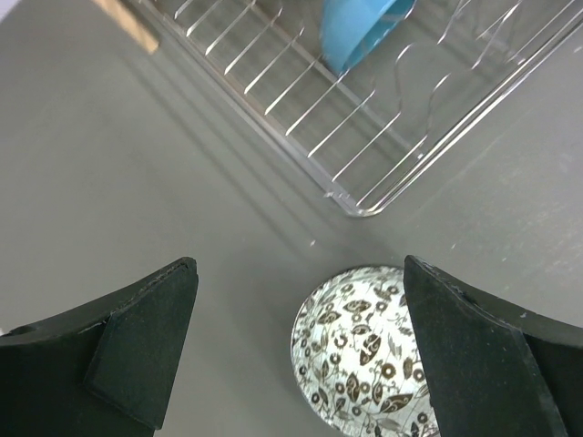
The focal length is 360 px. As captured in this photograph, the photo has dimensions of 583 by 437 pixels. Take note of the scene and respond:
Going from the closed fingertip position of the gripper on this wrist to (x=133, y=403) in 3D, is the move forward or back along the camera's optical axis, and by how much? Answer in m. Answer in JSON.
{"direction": "back", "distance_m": 0.055}

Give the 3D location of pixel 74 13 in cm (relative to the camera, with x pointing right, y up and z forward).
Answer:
(-26.4, 24.5, 41.9)

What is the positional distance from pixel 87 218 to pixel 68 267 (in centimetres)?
5.5

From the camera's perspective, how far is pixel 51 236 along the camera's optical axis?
1.261ft

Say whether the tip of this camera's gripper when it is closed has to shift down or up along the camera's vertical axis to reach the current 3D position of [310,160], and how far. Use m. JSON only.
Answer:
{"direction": "up", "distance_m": 0.074}

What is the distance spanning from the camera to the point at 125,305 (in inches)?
3.63

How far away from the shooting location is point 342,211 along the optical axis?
1.051ft

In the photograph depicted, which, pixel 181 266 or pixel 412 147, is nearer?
pixel 181 266

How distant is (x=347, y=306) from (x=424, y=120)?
177 mm

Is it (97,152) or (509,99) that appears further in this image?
(97,152)

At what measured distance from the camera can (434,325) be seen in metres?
0.114

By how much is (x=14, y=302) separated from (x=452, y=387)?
0.455 m

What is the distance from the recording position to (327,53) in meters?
0.273

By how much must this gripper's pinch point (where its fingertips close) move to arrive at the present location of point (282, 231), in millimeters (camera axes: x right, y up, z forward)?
(-13, 7, 181)

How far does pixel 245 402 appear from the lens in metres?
0.317

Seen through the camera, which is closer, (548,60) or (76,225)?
(548,60)

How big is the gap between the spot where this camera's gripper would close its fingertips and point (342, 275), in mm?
91

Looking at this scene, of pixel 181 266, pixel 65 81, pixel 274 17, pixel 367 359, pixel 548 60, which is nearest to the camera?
pixel 181 266

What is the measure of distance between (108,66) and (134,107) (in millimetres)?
66

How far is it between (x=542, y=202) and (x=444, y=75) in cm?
13.7

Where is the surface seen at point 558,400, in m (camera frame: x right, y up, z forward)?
(0.045, -0.031, 0.060)

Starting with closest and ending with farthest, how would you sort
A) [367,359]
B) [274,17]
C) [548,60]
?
1. [367,359]
2. [548,60]
3. [274,17]

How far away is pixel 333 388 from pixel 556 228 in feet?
0.711

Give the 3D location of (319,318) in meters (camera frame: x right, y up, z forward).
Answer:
(0.017, -0.073, 0.263)

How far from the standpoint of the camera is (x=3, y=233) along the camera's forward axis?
40.0 centimetres

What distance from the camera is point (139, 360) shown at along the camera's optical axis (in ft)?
0.321

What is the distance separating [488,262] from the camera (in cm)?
29.0
